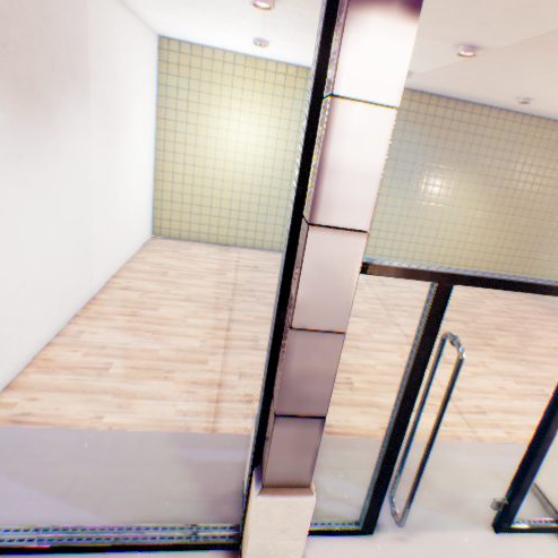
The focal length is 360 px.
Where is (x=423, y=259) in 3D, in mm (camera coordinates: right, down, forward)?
(4095, -563, 9879)

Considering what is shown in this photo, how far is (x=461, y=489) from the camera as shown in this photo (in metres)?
3.50

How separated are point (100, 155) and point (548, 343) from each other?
28.1 ft

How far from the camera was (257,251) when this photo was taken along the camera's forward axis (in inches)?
369

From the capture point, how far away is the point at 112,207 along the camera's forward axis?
20.7 feet

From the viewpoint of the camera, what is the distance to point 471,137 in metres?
8.65

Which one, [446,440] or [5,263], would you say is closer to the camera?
[5,263]

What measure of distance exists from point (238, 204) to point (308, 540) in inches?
289

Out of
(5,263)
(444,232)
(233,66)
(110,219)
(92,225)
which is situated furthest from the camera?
(444,232)

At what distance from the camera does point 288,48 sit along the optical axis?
6.35 metres

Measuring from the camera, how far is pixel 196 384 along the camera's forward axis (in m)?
4.45

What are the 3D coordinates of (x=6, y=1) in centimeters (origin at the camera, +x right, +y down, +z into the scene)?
(-233, -239, 318)

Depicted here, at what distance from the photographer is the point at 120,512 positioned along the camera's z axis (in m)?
2.99

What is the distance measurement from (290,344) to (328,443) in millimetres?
2375

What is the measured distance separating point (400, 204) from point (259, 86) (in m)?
4.50

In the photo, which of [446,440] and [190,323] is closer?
[446,440]

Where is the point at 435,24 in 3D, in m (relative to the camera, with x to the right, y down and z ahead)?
(1.79, -2.92, 3.88)

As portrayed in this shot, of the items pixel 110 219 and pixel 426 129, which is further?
pixel 426 129

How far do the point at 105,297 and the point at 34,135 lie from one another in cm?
287

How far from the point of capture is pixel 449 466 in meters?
3.74

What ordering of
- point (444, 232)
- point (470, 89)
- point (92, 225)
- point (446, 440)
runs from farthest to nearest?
1. point (444, 232)
2. point (470, 89)
3. point (92, 225)
4. point (446, 440)

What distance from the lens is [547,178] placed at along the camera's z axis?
9.15 metres

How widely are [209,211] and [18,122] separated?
5.53 m
